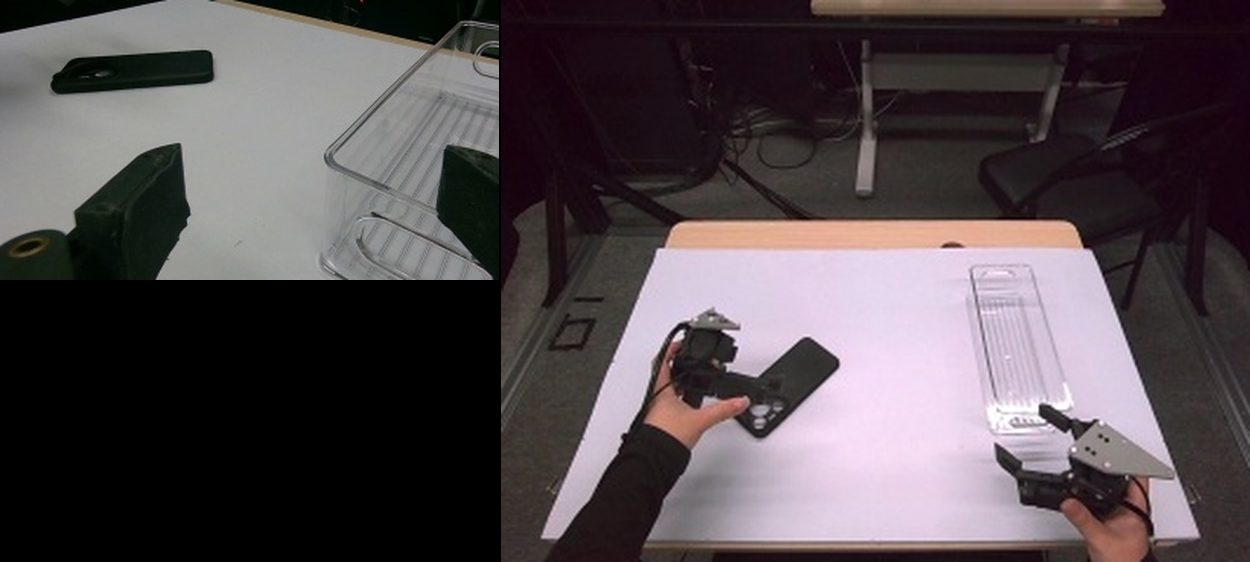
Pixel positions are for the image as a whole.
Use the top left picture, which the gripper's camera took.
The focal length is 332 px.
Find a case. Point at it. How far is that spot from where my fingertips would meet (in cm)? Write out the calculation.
Where the fingertips would meet: at (310, 160), depth ≈ 11.2 cm
Case: at (133, 70), depth ≈ 35.9 cm
Ahead = object depth - fingertip depth = 35.9 - 11.2 = 24.7 cm
Right of the fingertips ≈ -17.3 cm
Down from the fingertips ≈ -8.3 cm
Total distance = √(ahead² + right² + down²) = √(24.7² + (-17.3)² + (-8.3)²) = 31.3 cm
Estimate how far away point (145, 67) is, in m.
0.367
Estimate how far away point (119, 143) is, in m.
0.268
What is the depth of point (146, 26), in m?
0.518
